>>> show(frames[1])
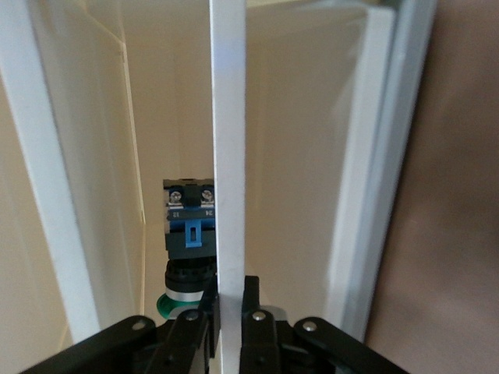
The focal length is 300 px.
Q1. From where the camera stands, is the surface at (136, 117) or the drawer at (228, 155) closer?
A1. the drawer at (228, 155)

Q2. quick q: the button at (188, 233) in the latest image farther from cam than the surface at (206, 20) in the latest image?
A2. no

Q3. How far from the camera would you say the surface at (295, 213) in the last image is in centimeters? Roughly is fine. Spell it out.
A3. twenty-four centimetres

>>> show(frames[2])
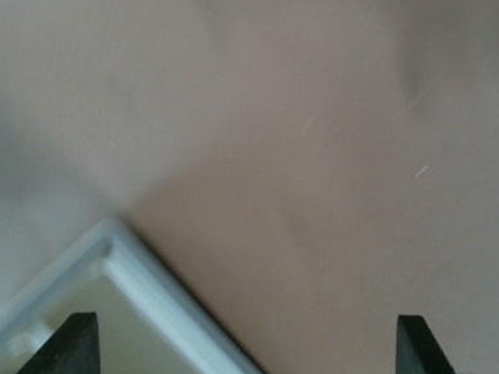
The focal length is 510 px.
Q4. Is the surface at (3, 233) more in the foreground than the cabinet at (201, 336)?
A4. no

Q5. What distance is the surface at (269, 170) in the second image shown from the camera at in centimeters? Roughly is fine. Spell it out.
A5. twenty-seven centimetres

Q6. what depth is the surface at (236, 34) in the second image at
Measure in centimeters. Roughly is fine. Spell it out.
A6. twenty-four centimetres

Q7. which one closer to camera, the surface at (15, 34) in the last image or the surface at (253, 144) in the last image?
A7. the surface at (253, 144) in the last image

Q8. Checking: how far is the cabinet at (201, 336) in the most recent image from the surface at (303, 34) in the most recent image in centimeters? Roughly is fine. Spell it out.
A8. twenty-four centimetres

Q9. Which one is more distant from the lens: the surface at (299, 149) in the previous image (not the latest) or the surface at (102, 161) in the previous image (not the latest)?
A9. the surface at (299, 149) in the previous image (not the latest)

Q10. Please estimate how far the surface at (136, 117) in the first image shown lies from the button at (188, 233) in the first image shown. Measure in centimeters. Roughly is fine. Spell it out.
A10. twenty-six centimetres

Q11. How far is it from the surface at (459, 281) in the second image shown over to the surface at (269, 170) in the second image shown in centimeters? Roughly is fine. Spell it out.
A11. eleven centimetres

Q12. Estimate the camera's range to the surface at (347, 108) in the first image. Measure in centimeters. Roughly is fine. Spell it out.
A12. sixteen centimetres

